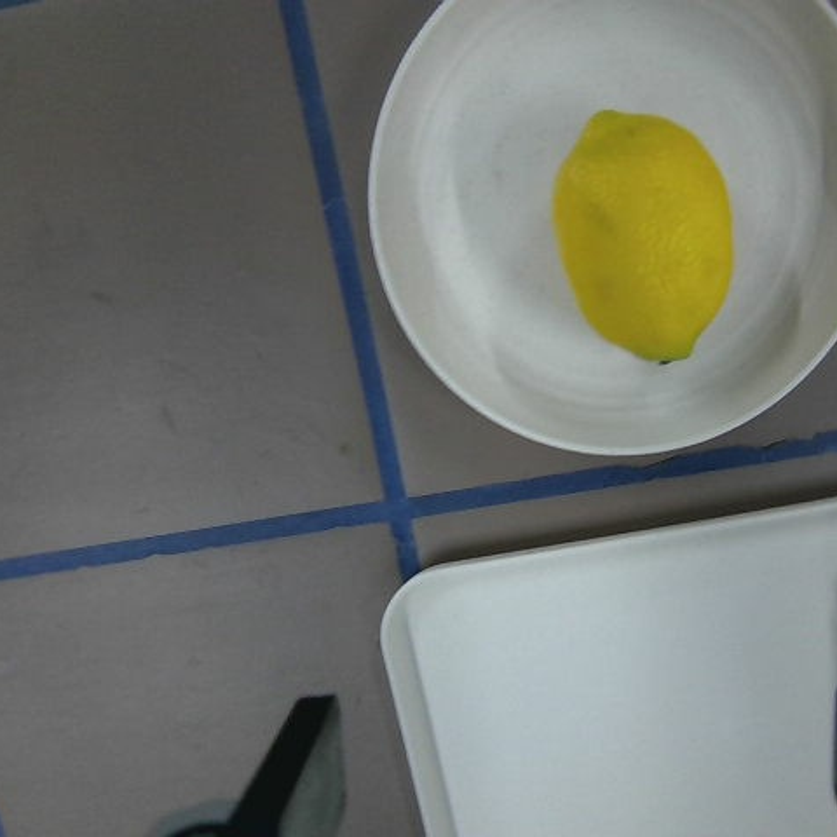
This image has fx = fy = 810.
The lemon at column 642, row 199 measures 6.1 cm across.
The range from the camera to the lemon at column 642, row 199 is 27.5 cm.
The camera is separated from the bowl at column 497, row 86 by 32.2 cm.
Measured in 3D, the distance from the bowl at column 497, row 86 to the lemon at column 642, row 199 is 9.0 cm.
